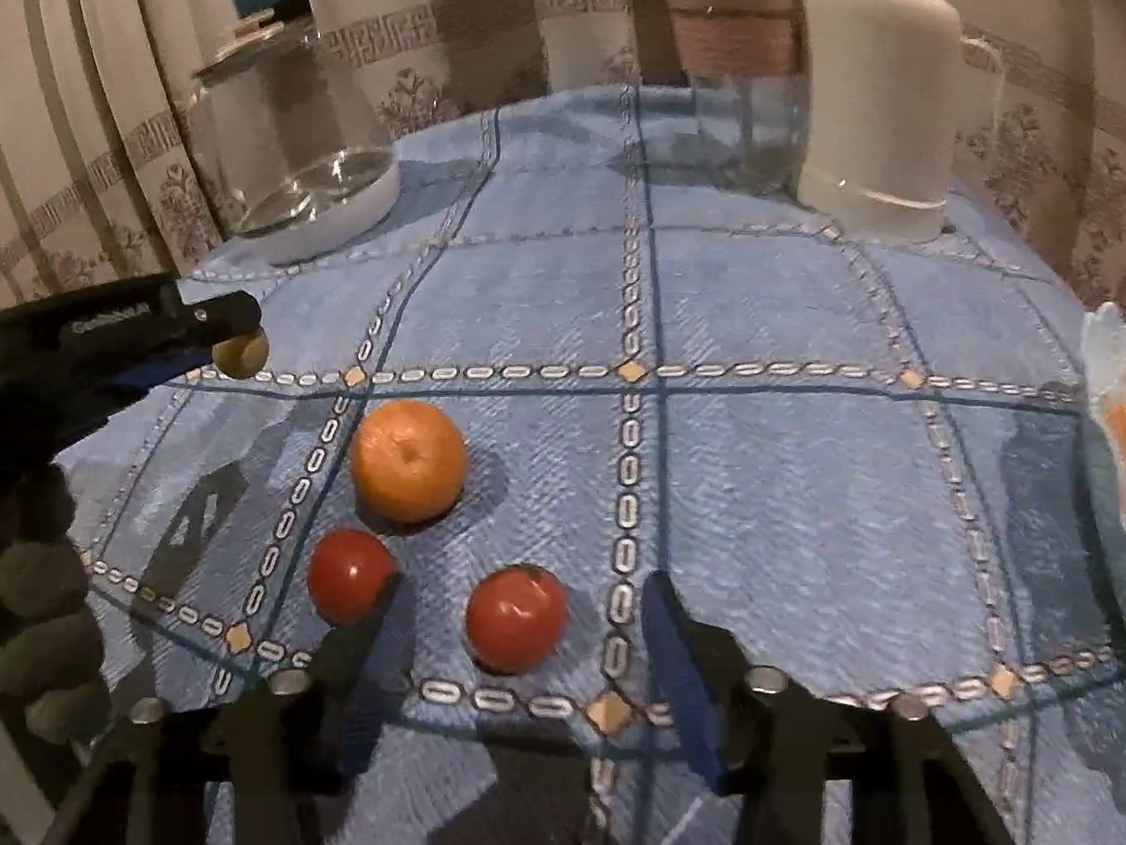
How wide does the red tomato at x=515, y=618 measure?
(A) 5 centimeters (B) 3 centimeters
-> B
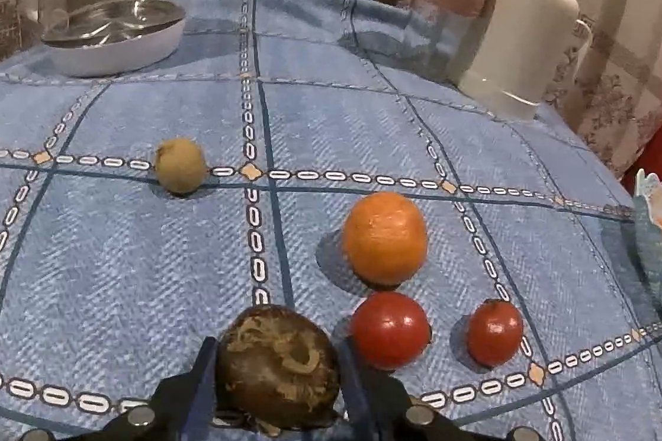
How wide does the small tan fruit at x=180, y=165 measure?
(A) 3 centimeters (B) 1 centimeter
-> A
